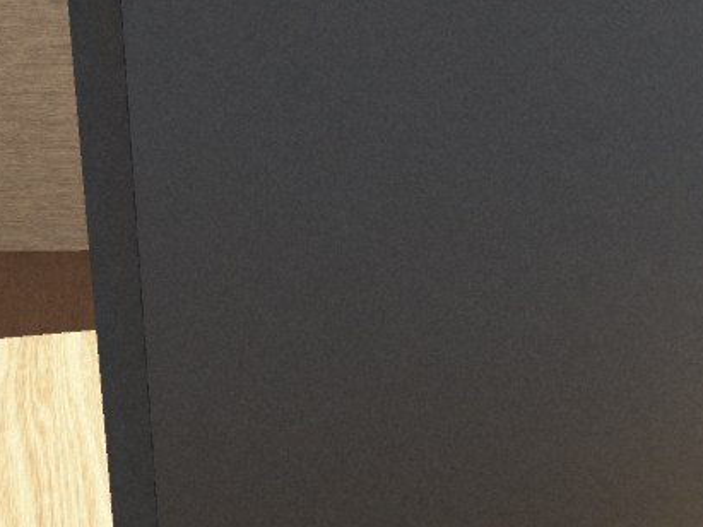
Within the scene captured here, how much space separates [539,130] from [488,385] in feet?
0.302

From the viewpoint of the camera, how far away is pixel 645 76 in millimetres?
489

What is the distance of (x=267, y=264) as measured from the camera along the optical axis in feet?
1.136

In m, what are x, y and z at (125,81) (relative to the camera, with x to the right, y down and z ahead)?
(-0.054, -0.043, 0.295)

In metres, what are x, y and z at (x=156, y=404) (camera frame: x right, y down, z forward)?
(-0.051, 0.037, 0.325)

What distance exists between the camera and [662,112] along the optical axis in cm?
50.6

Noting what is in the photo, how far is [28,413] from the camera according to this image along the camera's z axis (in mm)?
1110

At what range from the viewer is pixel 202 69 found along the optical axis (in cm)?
31.2

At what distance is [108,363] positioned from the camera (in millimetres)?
314

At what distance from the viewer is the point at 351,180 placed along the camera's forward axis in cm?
36.7

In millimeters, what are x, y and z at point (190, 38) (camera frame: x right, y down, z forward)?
(-40, -55, 307)

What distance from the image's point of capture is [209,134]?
0.319m

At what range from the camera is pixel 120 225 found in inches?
11.92
